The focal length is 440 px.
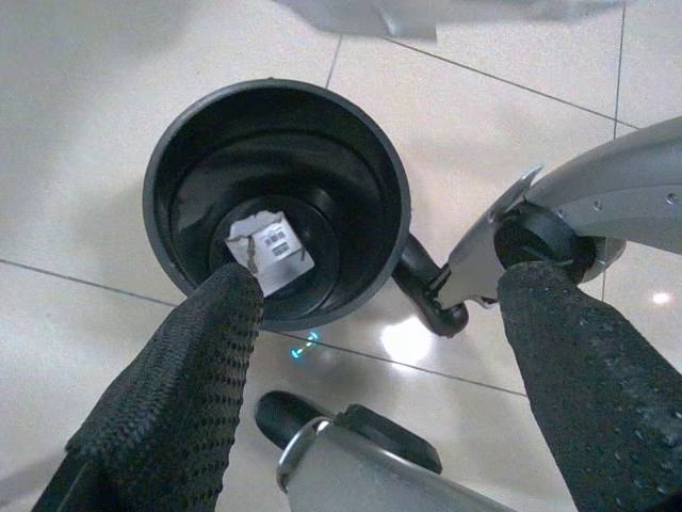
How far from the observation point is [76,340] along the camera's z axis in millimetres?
560

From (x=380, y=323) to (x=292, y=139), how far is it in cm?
29.4

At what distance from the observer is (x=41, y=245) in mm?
578

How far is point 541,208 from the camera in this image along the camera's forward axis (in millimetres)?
352

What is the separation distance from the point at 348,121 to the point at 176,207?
21.4cm

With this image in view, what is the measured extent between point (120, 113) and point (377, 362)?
528 mm

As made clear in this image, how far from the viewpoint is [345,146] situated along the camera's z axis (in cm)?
50.2

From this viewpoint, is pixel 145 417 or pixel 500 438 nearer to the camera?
pixel 145 417

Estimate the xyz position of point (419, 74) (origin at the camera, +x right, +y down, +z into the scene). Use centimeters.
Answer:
(13.4, -31.7, 75.4)

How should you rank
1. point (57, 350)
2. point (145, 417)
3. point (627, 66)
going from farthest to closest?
point (627, 66)
point (57, 350)
point (145, 417)

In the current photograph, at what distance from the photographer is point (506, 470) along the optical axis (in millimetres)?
630

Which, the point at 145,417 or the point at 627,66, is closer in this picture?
the point at 145,417

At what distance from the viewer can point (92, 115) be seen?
62.7cm

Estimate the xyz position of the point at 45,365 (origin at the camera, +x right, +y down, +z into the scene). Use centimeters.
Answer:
(-38.1, 14.2, 54.6)

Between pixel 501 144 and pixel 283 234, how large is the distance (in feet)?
1.375

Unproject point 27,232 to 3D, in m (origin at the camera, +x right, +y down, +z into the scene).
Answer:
(-0.428, -0.030, 0.578)

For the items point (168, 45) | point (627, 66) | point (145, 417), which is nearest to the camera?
point (145, 417)

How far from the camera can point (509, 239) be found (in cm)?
37.7

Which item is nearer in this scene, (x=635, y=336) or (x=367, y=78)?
(x=635, y=336)

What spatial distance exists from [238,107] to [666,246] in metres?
0.389

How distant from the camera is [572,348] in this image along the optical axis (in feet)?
0.240

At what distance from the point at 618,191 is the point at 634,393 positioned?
26.9 cm

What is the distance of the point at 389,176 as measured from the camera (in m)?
0.464
